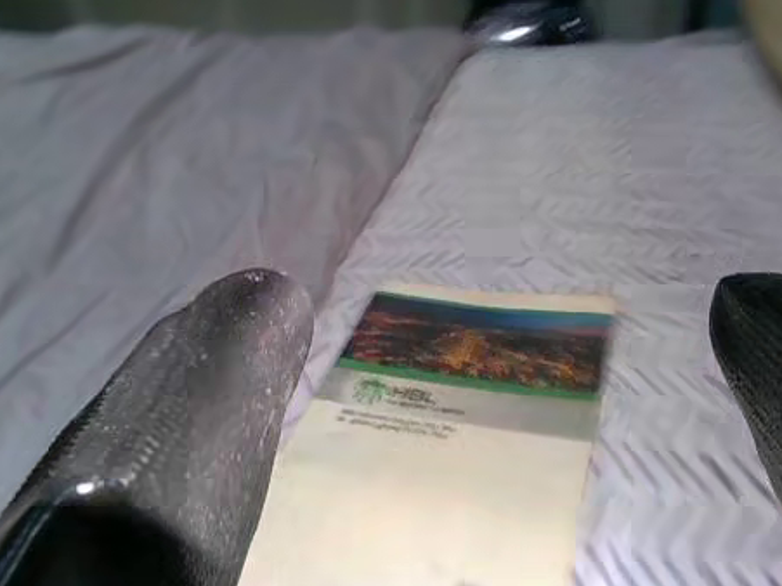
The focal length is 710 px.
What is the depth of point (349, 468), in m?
0.459
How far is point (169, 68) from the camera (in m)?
1.111
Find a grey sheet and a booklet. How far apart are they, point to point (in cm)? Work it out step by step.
Grey sheet: at (101, 170), depth ~ 83.2 cm
Booklet: at (427, 477), depth ~ 44.7 cm
Gap in the image plane ~ 47.2 cm
Depth gap = 83.2 - 44.7 = 38.5 cm
Straight-line distance = sqrt(gap in the image plane**2 + depth gap**2) = sqrt(47.2**2 + 38.5**2) = 60.9 cm
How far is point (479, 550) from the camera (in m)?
0.402
